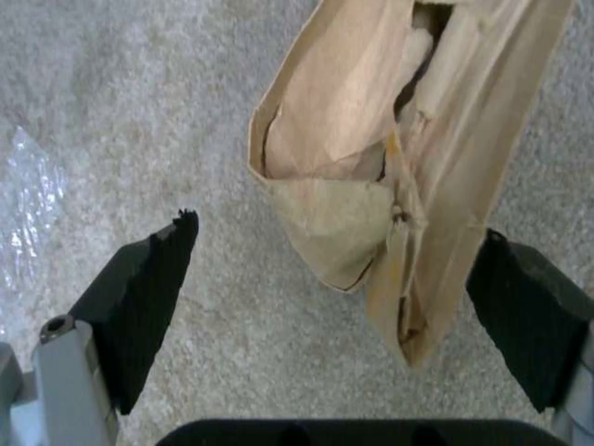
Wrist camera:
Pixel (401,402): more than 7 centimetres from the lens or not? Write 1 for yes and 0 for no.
1
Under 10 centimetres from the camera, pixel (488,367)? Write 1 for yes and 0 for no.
0
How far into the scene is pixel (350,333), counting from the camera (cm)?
15.8 centimetres
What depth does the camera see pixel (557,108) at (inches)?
5.2 inches
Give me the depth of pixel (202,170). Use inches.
6.7 inches
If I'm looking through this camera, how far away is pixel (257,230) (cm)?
16.5 centimetres
